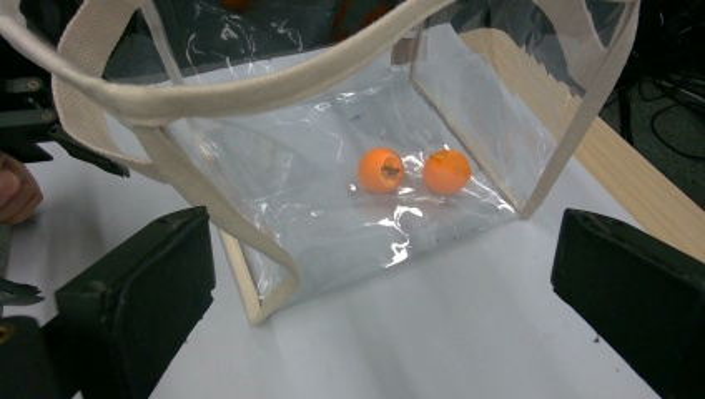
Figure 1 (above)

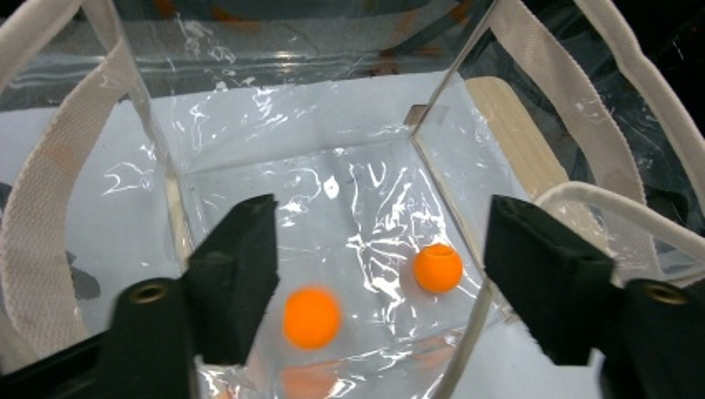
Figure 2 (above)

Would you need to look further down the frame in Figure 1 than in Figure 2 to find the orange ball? No.
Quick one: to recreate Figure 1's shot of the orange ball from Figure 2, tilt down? Yes.
